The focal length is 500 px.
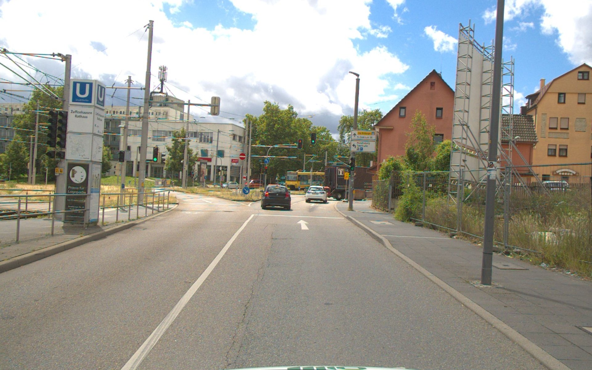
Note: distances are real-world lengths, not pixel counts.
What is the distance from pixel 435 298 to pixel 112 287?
455 cm

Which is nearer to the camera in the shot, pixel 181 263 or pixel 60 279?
pixel 60 279

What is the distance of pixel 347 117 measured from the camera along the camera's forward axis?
2994 inches

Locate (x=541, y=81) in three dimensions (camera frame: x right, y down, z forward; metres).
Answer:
(33.39, -13.29, 69.11)

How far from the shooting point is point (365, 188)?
184 ft

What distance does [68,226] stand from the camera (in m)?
14.1

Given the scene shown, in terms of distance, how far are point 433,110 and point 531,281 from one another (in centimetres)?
3638

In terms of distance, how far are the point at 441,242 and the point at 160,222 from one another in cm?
992

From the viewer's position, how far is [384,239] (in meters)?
13.4

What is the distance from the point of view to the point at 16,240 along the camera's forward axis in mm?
10548

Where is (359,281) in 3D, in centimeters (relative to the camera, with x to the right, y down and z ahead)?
(93, 151, 793)

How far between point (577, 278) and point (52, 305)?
8182 millimetres

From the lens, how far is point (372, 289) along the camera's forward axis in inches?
291

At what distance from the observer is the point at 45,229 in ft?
42.5

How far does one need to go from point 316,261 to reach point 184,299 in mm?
3823

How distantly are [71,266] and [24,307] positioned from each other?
281 cm

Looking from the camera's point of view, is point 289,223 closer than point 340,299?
No

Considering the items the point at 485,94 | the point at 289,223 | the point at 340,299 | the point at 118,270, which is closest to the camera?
the point at 340,299

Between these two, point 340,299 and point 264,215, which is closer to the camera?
point 340,299

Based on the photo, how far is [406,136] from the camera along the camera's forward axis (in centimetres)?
4342

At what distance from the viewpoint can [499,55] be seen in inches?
312

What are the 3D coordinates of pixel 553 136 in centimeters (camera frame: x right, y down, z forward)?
(3089, -530, 6076)

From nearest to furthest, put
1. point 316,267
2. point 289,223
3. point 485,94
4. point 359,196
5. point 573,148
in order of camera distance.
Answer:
point 316,267, point 289,223, point 485,94, point 359,196, point 573,148
